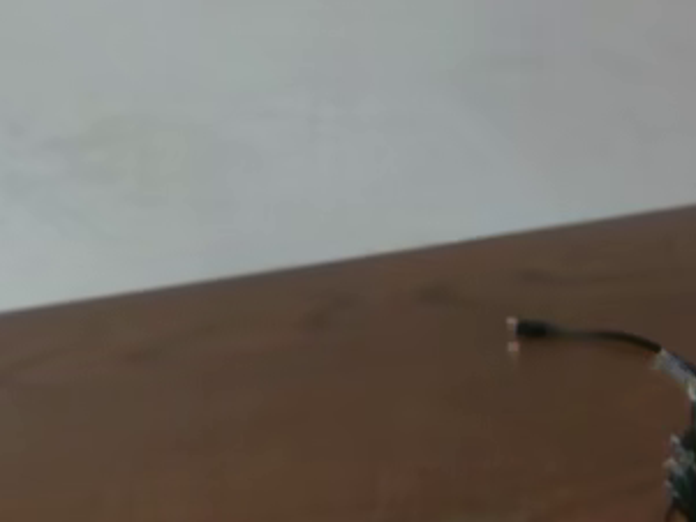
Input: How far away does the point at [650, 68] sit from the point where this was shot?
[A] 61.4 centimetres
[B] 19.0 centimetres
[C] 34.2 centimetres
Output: A
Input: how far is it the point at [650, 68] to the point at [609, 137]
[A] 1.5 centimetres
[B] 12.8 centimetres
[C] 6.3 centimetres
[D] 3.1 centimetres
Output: C
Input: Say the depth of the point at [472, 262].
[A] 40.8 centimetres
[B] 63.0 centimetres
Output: B
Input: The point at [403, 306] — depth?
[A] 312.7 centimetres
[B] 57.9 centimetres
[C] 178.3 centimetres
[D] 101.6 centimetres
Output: B
